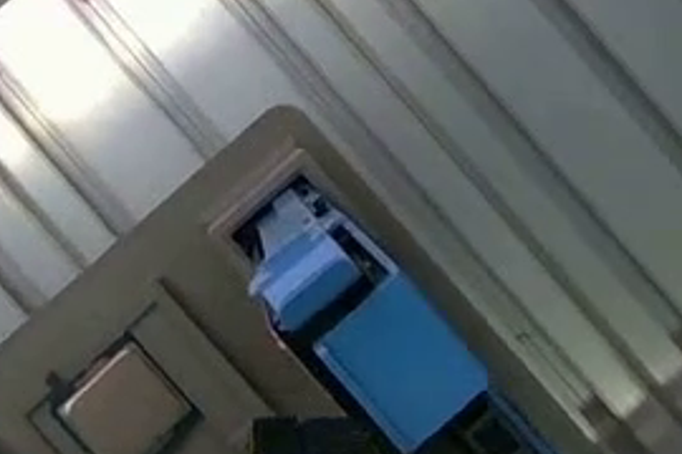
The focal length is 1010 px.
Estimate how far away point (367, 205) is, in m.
0.33
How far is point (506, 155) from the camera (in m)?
0.34
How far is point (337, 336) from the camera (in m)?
0.18
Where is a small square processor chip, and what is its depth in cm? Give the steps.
Position in the image: (122, 412)
Edges: (84, 449), (166, 377)
Span in the image = √((166 − 84)² + (449 − 377)²) = 109 px
True span ≈ 3.4 cm
Distance = focal length × true span ÷ span in the image = 1010 × 3.4 ÷ 109 = 31.5 cm
